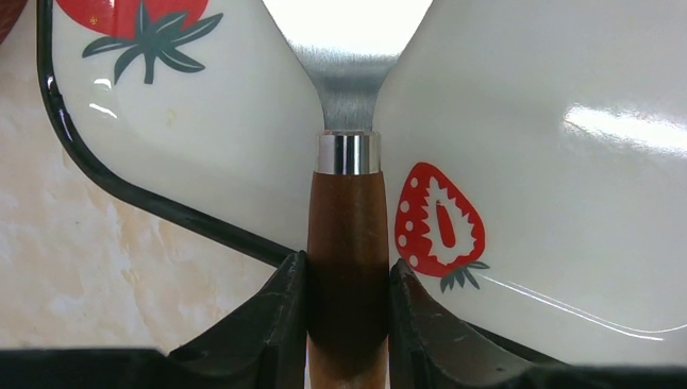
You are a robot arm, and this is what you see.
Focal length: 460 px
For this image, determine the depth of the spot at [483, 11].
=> Its depth is about 13.3 cm.
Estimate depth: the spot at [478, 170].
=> Somewhere near 14.6 cm.
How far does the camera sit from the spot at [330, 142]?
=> The spot at [330, 142] sits about 12.6 cm away.
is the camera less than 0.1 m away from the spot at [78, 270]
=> no
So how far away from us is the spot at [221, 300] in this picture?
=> Maybe 19.9 cm.
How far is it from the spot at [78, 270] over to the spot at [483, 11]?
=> Just about 21.2 cm.
